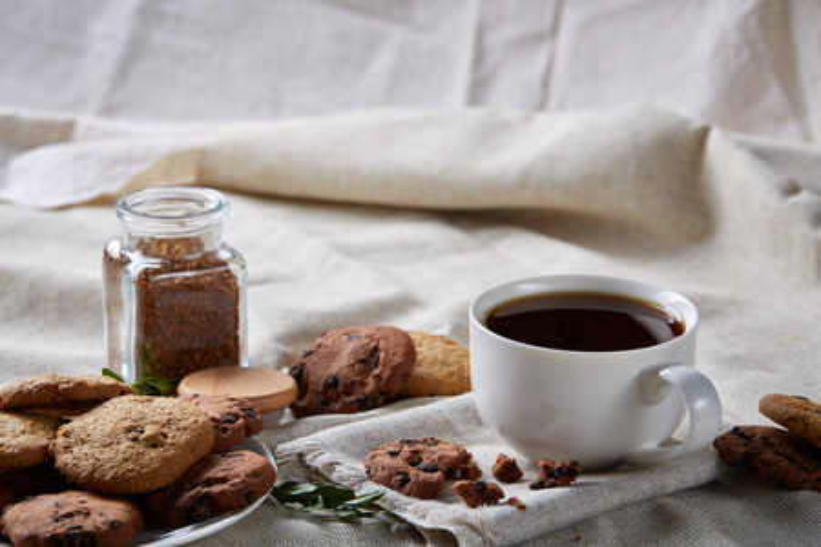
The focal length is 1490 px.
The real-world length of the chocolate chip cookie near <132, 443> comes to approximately 2.5 in.
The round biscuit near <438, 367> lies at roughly 29.0 in from the camera.
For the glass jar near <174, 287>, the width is 2.7 in.
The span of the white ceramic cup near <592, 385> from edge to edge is 4.1 in.
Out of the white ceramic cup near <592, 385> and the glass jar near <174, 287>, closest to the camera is the white ceramic cup.
